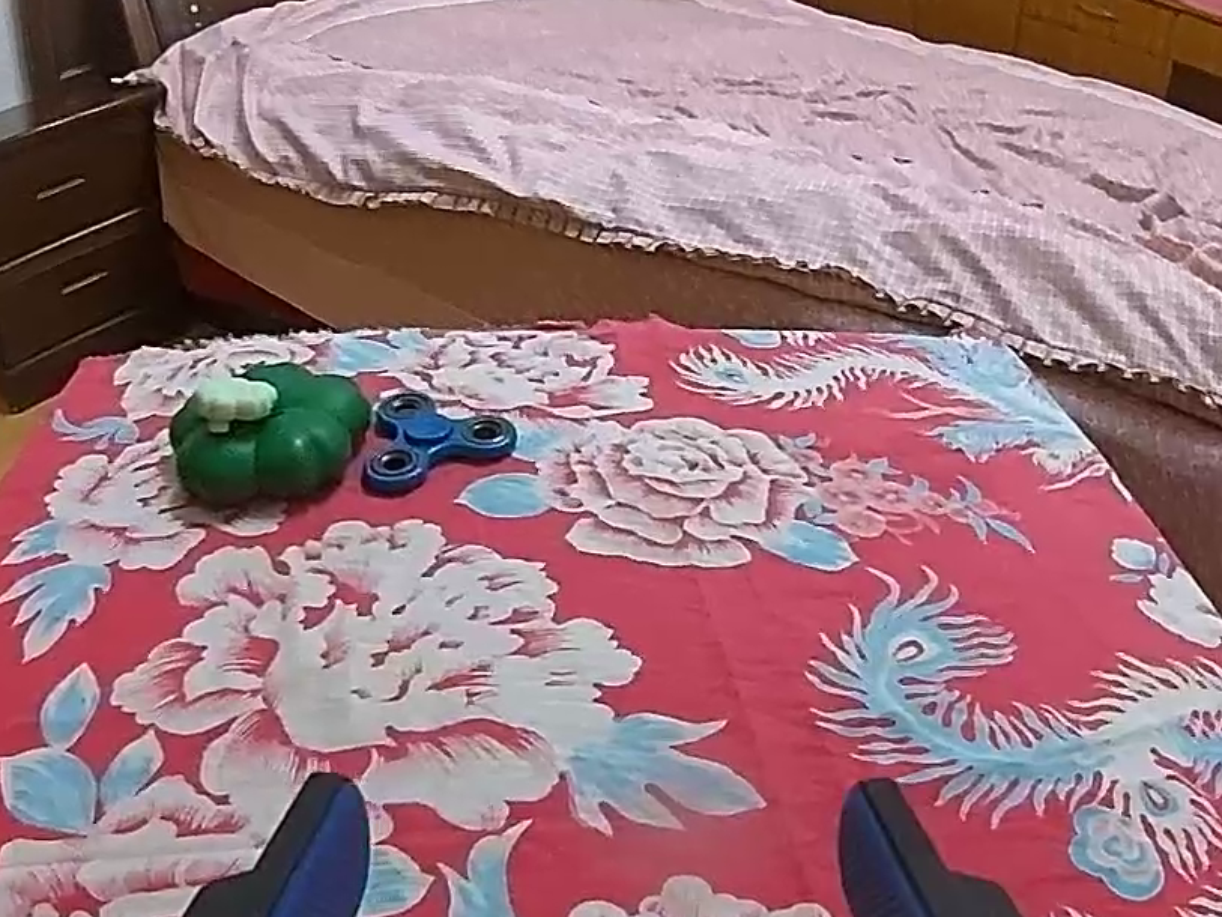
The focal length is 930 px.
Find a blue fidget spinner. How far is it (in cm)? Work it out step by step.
Location: (420, 436)
Endpoints: (393, 444), (516, 444)
Span in pixels = 516 - 393 = 123 px
True span ≈ 5.7 cm
Depth = focal length × true span / span in pixels = 930 × 5.7 / 123 = 43.1 cm
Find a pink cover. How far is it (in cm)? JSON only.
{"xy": [1096, 226], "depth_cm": 85.1}
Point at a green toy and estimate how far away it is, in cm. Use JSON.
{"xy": [278, 430], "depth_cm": 37.7}
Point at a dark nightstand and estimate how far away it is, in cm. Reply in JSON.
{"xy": [44, 193], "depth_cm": 130.2}
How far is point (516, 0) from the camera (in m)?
1.785
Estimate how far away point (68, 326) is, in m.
1.462
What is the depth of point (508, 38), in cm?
156.4
